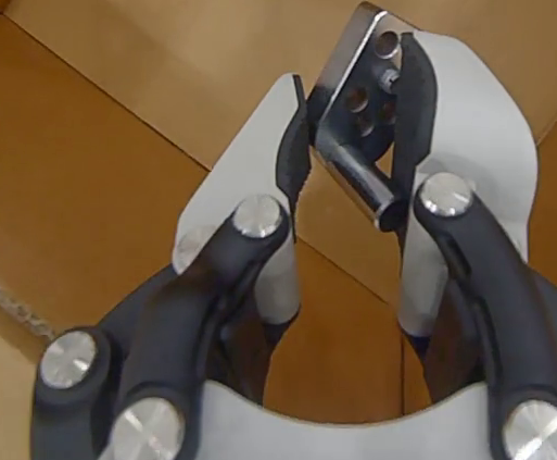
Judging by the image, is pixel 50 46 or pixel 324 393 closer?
pixel 324 393

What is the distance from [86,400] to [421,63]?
0.080 m

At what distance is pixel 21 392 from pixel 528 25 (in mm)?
252

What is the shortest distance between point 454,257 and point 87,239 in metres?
0.162

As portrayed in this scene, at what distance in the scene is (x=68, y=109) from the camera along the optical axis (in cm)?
27.0

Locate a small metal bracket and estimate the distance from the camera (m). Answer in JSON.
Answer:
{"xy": [357, 82], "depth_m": 0.119}

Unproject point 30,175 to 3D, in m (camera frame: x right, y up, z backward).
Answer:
(-0.096, 0.022, -0.218)

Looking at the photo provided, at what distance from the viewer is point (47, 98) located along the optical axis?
26.5 cm

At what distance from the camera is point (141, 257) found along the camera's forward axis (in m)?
0.222

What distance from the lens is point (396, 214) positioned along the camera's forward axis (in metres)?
0.110

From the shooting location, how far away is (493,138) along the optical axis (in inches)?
3.57

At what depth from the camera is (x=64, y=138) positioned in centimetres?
25.0

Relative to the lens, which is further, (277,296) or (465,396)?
(277,296)

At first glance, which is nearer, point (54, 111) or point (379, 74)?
point (379, 74)

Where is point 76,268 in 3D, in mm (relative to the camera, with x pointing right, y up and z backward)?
(-68, -11, -196)

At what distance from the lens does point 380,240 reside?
0.951 feet

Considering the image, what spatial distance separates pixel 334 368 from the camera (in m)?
0.234

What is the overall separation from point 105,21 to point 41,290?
0.580 feet
